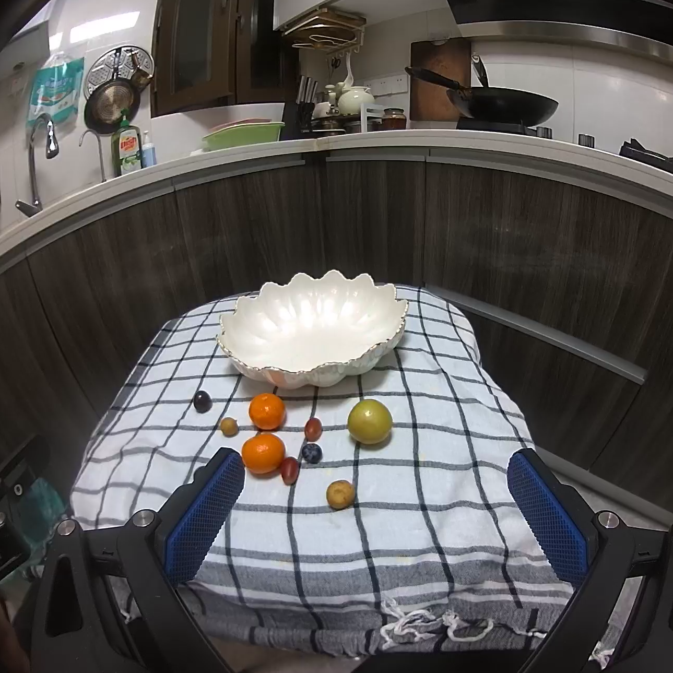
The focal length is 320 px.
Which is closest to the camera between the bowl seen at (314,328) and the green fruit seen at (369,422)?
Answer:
the green fruit
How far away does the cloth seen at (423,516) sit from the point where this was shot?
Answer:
around 10.3 inches
